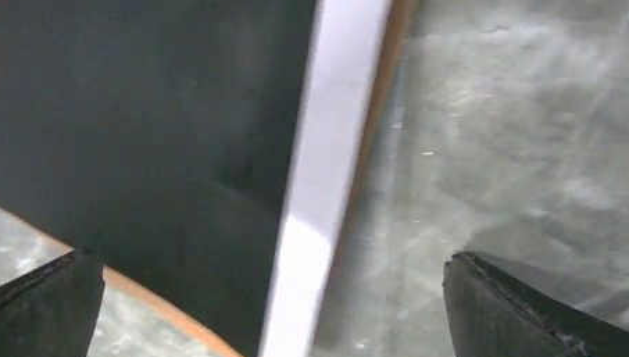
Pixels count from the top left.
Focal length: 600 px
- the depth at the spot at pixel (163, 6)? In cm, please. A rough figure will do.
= 16
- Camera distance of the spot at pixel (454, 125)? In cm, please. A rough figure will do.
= 14
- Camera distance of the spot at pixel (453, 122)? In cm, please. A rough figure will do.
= 14
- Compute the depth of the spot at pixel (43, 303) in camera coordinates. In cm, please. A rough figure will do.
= 11
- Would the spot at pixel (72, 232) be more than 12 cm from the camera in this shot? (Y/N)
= Y
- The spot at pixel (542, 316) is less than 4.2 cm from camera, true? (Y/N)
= N
